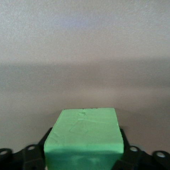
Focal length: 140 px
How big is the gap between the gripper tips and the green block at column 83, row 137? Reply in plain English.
From the end effector fingertips to the green block at column 83, row 137 it is 5.8cm.

